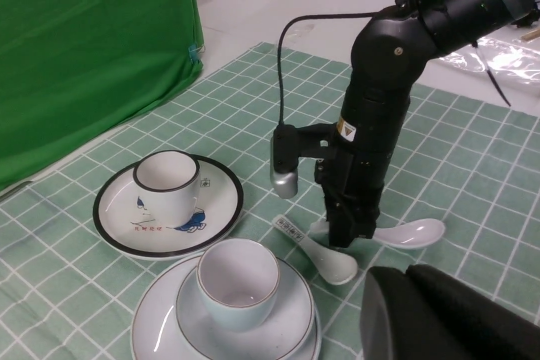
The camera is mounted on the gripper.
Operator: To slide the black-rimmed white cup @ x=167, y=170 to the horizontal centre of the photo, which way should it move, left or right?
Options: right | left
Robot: right
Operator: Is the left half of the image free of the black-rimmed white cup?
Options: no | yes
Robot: no
